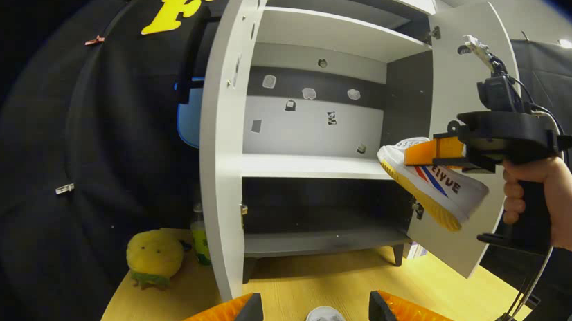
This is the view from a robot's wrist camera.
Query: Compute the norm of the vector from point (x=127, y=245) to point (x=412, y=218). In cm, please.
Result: 106.1
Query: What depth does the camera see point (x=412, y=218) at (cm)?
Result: 50.2
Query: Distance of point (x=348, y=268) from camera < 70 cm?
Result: Yep
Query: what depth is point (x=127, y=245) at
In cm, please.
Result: 68.9
